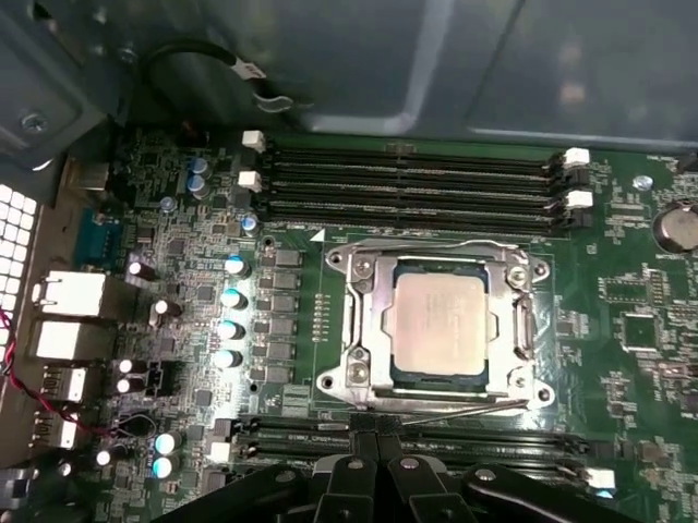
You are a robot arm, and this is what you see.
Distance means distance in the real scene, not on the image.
the spot at [319, 481] distance from the spot at [65, 409] = 12.6 cm
farther item, the spot at [179, 399] vs the spot at [36, 151] = The spot at [179, 399]
range to the spot at [319, 481] = 10.7 cm
the spot at [184, 39] z distance from camera = 15.7 cm
depth of the spot at [65, 409] = 17.3 cm
the spot at [36, 151] → the spot at [169, 452] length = 12.6 cm
